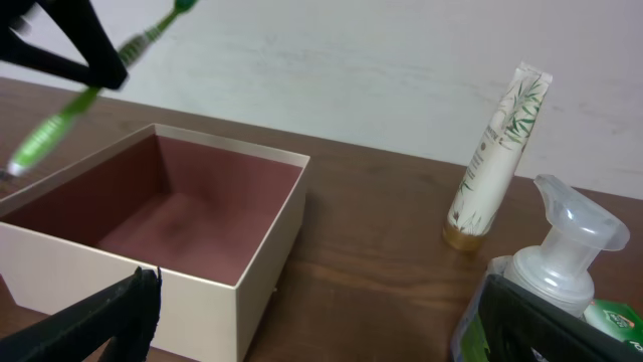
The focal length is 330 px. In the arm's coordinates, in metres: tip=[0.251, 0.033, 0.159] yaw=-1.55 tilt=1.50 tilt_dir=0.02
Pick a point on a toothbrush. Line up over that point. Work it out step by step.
Toothbrush: at (47, 135)
Spot straight below the gripper: below the image
Offset right in the image ≈ -0.158 m
Offset up in the image ≈ 0.107 m
Image right, in the arm's axes = (cos(yaw), sin(yaw)) = (cos(-1.55), sin(-1.55)) = (0.021, -1.000)
Image up, in the arm's axes = (-sin(yaw), cos(yaw)) = (1.000, 0.021)
Move = offset right * image right + offset up * image up = -0.158 * (0.021, -1.000) + 0.107 * (1.000, 0.021) = (0.104, 0.160) m
Target = tip + move = (0.251, 0.033) + (0.104, 0.160) = (0.355, 0.193) m
Length of the move = sqrt(0.104^2 + 0.160^2) = 0.191 m
Lined up before the move (within 0.02 m)? 0.191 >= 0.02, so no
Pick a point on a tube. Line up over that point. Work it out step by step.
Tube: at (483, 186)
Spot straight below the gripper: below the image
Offset right in the image ≈ 0.175 m
Offset up in the image ≈ 0.225 m
Image right, in the arm's axes = (cos(yaw), sin(yaw)) = (cos(-1.55), sin(-1.55)) = (0.021, -1.000)
Image up, in the arm's axes = (-sin(yaw), cos(yaw)) = (1.000, 0.021)
Move = offset right * image right + offset up * image up = 0.175 * (0.021, -1.000) + 0.225 * (1.000, 0.021) = (0.229, -0.170) m
Target = tip + move = (0.251, 0.033) + (0.229, -0.170) = (0.480, -0.137) m
Length of the move = sqrt(0.229^2 + (-0.170)^2) = 0.285 m
Lined up before the move (within 0.02 m)? 0.285 >= 0.02, so no
